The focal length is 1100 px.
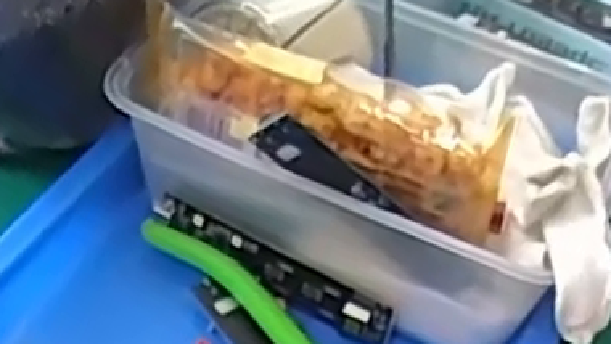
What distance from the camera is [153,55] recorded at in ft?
1.225

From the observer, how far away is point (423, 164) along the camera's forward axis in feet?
1.130

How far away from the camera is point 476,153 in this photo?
1.111 ft

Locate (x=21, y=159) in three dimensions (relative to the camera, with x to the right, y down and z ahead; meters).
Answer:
(-0.111, -0.004, 0.424)

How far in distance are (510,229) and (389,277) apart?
4.2 cm

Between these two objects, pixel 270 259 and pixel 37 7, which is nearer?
pixel 37 7

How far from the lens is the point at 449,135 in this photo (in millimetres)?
339

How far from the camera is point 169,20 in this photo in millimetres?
366

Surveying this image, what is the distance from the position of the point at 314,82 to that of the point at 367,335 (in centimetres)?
9.1

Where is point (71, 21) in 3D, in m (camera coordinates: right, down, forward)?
(-0.077, -0.049, 0.356)

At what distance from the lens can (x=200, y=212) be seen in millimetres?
390

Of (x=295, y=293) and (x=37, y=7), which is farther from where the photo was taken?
(x=295, y=293)

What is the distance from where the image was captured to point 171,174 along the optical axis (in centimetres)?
38.7

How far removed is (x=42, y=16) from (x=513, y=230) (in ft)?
0.540

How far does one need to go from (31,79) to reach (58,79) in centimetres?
1.1

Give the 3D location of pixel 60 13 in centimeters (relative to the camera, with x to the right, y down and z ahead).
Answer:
(-8.0, -5.1, 35.2)

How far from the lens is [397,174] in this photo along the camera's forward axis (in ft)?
1.149

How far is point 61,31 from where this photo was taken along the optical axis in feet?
1.172

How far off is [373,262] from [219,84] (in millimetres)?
77

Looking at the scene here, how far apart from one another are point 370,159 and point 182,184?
7.3cm
